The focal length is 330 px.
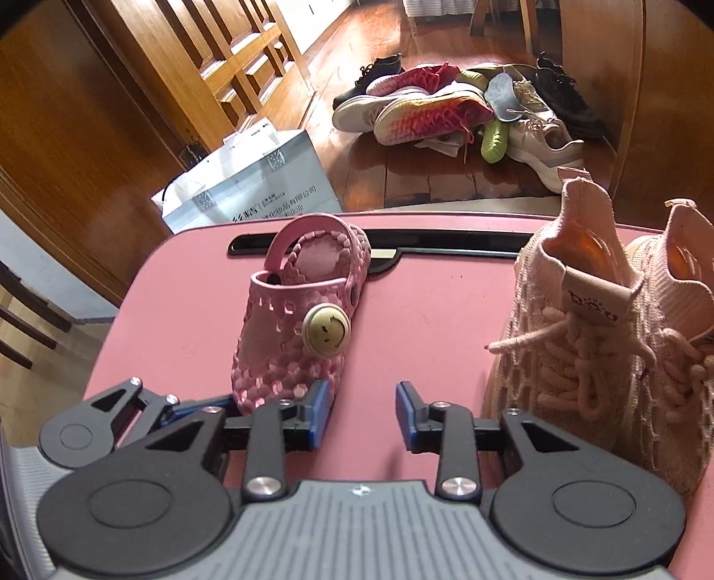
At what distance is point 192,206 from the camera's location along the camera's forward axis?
37.0 cm

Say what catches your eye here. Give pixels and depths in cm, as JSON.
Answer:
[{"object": "white paper bag", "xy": [250, 192], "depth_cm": 38.8}, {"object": "pink perforated clog", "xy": [295, 321], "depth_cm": 17.0}]

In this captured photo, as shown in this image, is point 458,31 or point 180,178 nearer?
point 180,178

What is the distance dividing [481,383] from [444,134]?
2.265 ft

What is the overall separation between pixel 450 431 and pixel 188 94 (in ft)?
2.191

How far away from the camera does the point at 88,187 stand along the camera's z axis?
33.0 centimetres

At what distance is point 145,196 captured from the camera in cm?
44.0

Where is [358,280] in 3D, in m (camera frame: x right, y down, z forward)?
(-0.001, -0.018, 0.204)

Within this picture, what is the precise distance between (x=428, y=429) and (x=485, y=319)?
114 mm

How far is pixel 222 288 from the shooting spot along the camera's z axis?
272 mm

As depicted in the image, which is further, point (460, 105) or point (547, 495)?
point (460, 105)

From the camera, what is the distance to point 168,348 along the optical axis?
10.21 inches

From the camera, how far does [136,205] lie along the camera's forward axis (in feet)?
1.395

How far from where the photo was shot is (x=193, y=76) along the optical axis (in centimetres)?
46.4

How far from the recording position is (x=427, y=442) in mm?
91

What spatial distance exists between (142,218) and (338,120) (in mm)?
542

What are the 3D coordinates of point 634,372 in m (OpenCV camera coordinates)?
(0.124, 0.028, 0.111)

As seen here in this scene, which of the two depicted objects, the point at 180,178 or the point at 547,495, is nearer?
the point at 547,495
